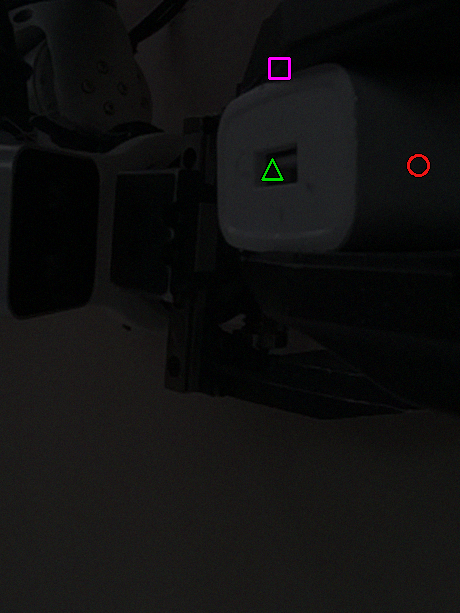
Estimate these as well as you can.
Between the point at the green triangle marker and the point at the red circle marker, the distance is 0.02 m.
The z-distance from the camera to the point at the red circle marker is 0.07 m.
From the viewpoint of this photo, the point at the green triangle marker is 0.09 m away.
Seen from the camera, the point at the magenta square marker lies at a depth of 0.08 m.
